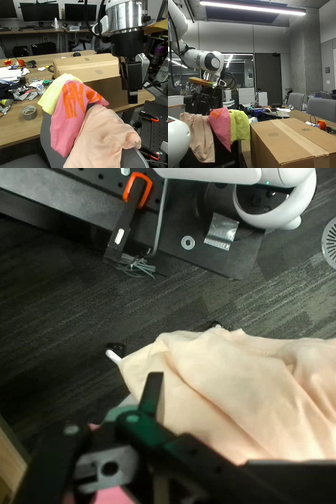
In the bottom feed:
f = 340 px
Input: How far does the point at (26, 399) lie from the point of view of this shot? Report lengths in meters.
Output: ~1.220 meters
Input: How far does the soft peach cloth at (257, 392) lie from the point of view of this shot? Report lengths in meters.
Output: ~0.226 meters
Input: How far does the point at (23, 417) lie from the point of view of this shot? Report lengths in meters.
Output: ~1.225 meters
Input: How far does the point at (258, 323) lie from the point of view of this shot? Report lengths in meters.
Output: ~1.357 meters
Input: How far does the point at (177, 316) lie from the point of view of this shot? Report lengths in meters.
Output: ~1.291 meters
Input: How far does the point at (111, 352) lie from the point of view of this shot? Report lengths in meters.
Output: ~1.179 meters
